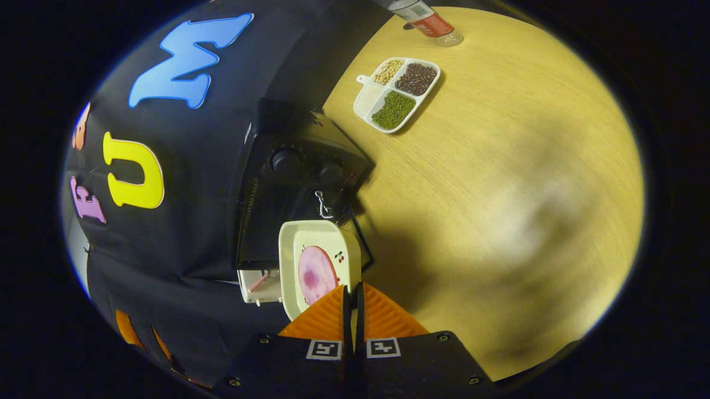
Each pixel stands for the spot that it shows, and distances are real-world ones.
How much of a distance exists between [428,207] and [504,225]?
0.331 feet

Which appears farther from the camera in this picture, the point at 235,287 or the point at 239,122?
the point at 235,287

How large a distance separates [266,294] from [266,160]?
0.520m

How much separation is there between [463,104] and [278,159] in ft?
0.821

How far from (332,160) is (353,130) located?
0.491 feet

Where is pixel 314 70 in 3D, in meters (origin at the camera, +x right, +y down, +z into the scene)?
(-0.104, -0.390, 0.402)

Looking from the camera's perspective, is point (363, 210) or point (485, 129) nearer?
point (485, 129)

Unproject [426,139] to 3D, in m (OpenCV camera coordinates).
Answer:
(0.099, -0.094, 0.244)

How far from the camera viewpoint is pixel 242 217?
279mm

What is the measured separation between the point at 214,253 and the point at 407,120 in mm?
796

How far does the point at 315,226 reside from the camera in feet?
0.571

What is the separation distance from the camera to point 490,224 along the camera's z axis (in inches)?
6.63

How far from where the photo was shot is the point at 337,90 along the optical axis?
0.450 meters

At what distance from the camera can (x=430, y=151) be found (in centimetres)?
23.9

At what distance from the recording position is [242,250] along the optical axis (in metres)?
0.348

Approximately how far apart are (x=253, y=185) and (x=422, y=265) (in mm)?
257

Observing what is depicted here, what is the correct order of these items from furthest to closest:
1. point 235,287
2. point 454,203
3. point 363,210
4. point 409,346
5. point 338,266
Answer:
point 235,287 > point 363,210 > point 454,203 > point 338,266 > point 409,346

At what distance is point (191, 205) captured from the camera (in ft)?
1.635

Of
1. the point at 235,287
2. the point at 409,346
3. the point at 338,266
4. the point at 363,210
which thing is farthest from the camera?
the point at 235,287

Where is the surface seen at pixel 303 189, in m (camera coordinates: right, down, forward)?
(-0.080, -0.019, 0.295)

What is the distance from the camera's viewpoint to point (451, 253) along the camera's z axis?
0.201 metres

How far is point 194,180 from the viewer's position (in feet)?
1.531

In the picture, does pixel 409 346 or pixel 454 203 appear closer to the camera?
pixel 409 346
